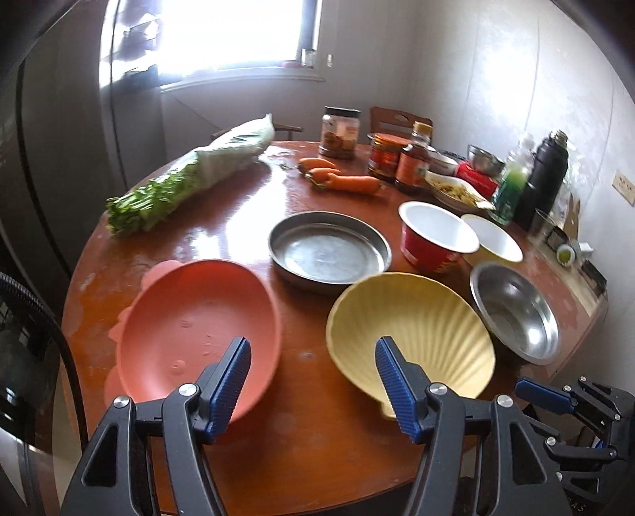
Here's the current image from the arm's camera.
If I'm looking through this camera, how far away is the pink dish at (199, 330) (cm)? Number only.
Answer:
18.7
If I'm looking through this camera, how far away is the round table at (302, 445) (cm)? Number only.
Answer:
13.7
If I'm looking through this camera, how far away is the surface at (466, 327) (cm)? Number only.
Answer:
20.0
